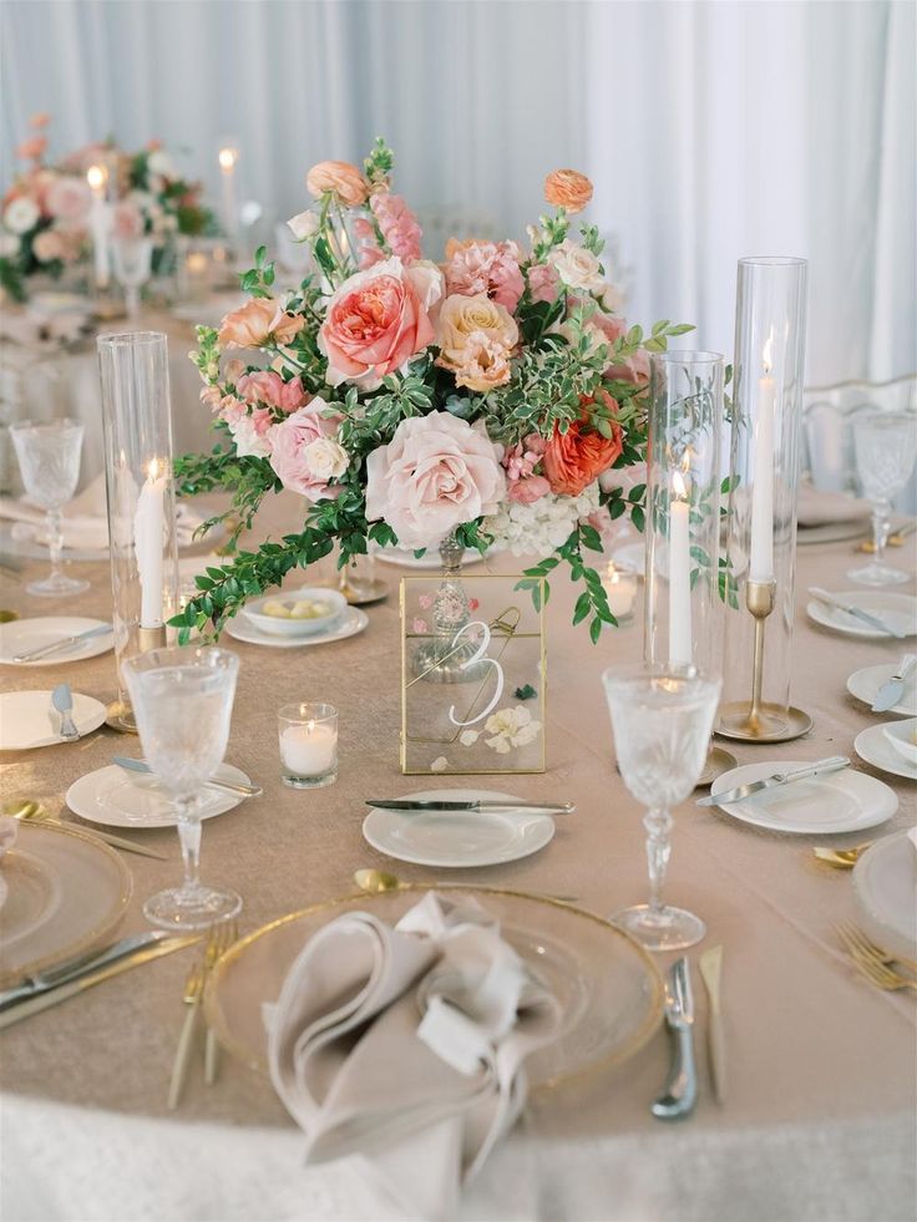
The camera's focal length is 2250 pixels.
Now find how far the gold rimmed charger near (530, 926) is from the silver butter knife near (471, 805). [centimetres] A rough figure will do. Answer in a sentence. The estimated distance from the gold rimmed charger near (530, 926) to the silver butter knife near (471, 805) is 22 centimetres.
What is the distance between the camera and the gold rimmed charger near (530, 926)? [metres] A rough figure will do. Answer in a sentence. The gold rimmed charger near (530, 926) sits 1.68 metres from the camera.
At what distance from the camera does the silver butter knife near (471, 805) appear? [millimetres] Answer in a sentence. Measured from the camera, the silver butter knife near (471, 805) is 1883 millimetres away.
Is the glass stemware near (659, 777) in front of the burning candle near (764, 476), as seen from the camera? yes
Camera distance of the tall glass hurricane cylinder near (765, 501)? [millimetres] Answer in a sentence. The depth of the tall glass hurricane cylinder near (765, 501) is 2036 millimetres.
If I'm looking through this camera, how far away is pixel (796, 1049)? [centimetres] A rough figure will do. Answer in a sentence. Pixel (796, 1049) sits 157 centimetres from the camera.
